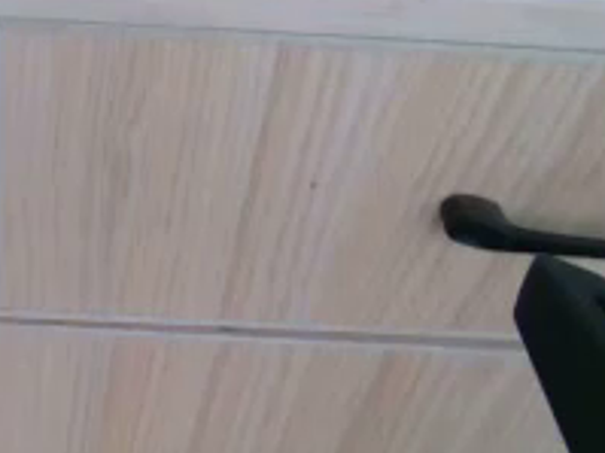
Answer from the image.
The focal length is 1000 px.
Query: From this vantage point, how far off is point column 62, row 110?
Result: 31.0 cm
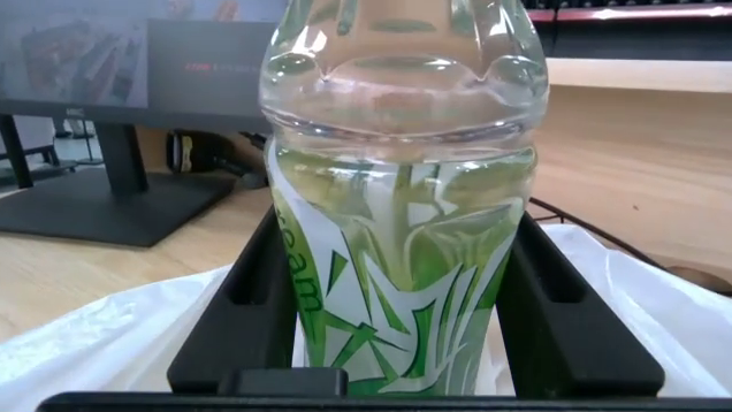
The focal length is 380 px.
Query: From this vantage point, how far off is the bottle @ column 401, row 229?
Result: 7.6 cm
